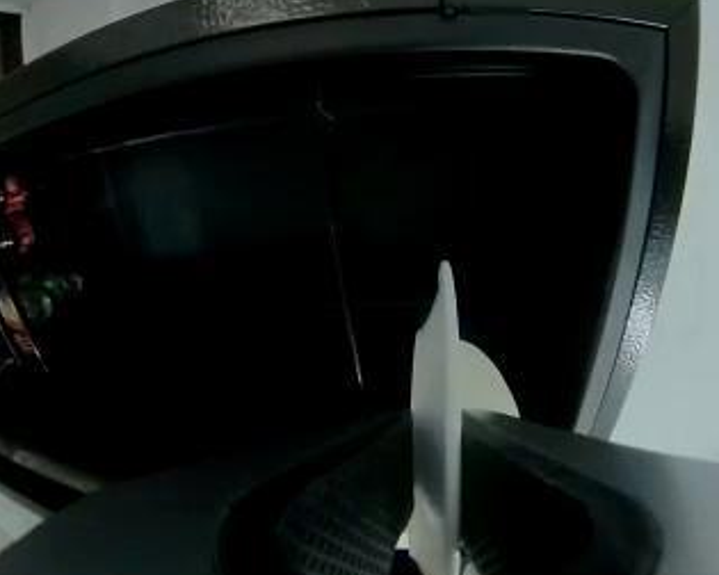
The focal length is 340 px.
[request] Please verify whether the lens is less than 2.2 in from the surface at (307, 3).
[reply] No
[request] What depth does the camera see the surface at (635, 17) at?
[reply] ~77 mm
